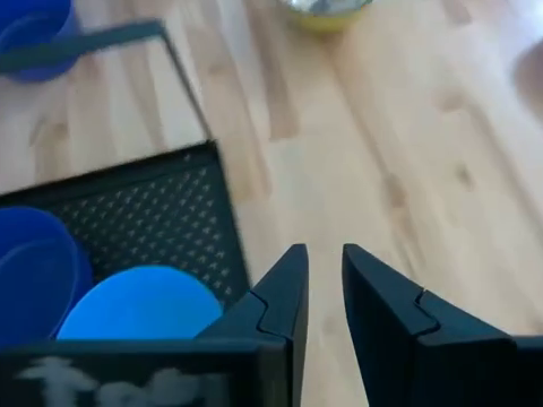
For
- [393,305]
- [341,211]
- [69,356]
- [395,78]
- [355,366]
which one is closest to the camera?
[69,356]

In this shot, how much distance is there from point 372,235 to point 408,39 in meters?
0.23

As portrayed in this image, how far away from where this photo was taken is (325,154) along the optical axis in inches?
13.59

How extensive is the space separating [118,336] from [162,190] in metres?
0.13

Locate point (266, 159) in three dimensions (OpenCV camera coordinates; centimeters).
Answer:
(-0.4, -4.1, 34.8)

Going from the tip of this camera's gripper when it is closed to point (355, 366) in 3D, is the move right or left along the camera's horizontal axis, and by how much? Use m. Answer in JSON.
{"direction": "right", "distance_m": 0.047}

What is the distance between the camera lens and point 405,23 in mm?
392

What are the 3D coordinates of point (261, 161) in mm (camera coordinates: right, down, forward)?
(-8, -40, 348)

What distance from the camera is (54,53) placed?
8.28 inches

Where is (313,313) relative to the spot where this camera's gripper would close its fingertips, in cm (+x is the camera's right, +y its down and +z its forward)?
(1.6, 7.1, 18.9)

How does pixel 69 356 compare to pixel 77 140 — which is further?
pixel 77 140

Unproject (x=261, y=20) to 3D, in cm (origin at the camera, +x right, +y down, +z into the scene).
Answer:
(-1.0, -20.3, 40.8)

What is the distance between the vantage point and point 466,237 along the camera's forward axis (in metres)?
0.31

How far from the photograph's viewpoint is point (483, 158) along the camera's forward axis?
0.33 meters

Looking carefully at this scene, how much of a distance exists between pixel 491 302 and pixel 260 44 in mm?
334

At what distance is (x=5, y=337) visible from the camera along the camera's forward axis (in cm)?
30.0

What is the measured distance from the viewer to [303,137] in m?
0.35

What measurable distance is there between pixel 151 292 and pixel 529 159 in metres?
0.35

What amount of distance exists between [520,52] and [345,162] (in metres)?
0.23

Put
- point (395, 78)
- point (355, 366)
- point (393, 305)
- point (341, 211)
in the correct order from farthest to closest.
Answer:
point (395, 78) > point (341, 211) > point (355, 366) > point (393, 305)

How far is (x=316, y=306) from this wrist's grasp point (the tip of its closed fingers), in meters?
0.20

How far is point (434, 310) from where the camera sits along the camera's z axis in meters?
0.07

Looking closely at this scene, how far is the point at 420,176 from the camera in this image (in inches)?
12.98

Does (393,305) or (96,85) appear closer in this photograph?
(393,305)

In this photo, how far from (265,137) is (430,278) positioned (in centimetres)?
19.6

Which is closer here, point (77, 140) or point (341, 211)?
point (341, 211)

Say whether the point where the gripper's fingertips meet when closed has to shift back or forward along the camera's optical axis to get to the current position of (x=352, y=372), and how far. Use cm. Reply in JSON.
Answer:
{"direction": "forward", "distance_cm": 17.2}
